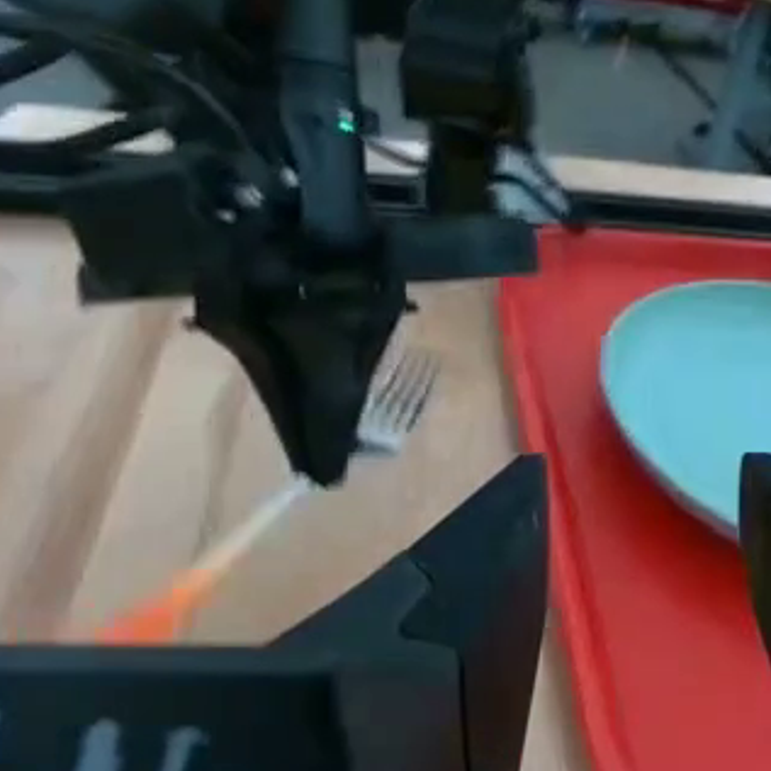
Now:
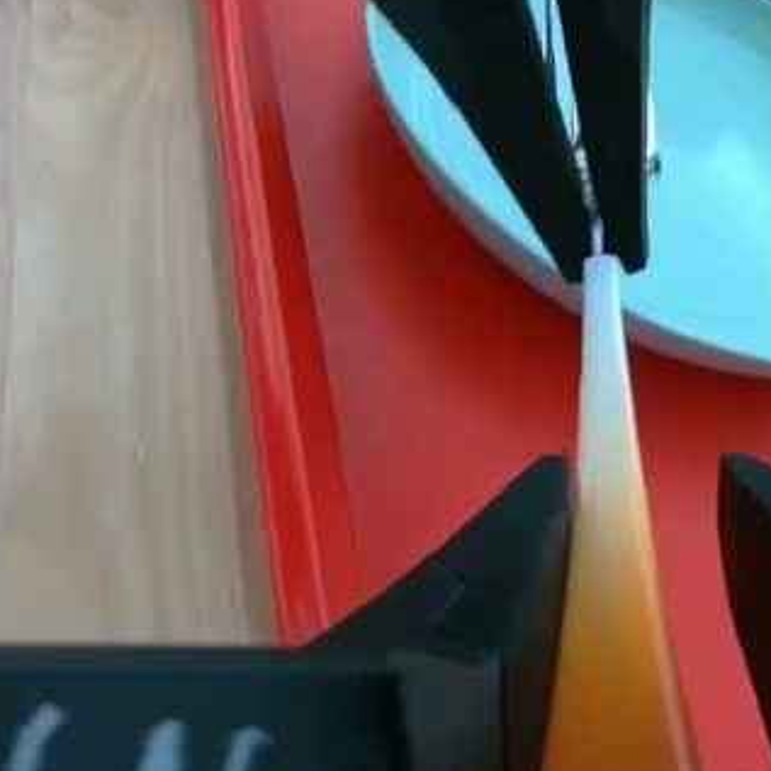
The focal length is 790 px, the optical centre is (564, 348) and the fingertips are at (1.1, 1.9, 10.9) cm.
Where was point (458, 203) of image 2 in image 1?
[663, 483]
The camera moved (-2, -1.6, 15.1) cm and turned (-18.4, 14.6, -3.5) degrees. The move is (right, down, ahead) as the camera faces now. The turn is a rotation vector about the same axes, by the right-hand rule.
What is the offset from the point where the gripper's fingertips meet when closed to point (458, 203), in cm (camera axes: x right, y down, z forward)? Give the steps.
Match in image 1: (663, 483)
Lens distortion: small, but the shift is too small to rely on once the turn is undone
Depth by eye ≈ 22.0 cm
Right of the camera = (x − centre x) × depth / focal length = (458 − 564) × 22.0 / 790 = -3.0 cm
Down from the camera = (y − centre y) × depth / focal length = (203 − 348) × 22.0 / 790 = -4.0 cm
From the fingertips = (right, down, depth) − fingertips = (-3.0, -4.0, 22.0) − (1.1, 1.9, 10.9) = (-4.1, -5.9, 11.1) cm
Would the fingertips close on that exact spot? no
